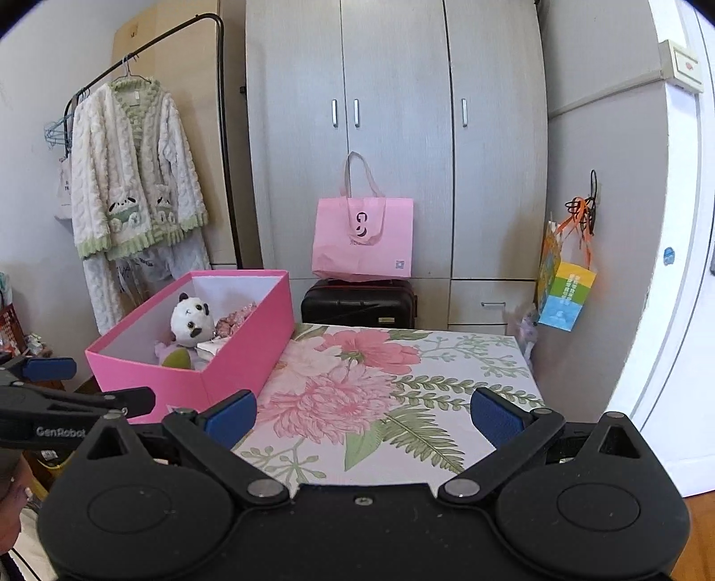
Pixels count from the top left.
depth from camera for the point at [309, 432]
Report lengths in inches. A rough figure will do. 14 inches
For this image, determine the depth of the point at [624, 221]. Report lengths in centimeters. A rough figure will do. 55 centimeters
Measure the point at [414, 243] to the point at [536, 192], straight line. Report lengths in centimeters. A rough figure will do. 49 centimeters
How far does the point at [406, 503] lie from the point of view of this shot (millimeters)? 53 millimeters
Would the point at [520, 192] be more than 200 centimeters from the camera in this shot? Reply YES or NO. NO
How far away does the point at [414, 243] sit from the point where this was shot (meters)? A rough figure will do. 1.14 meters
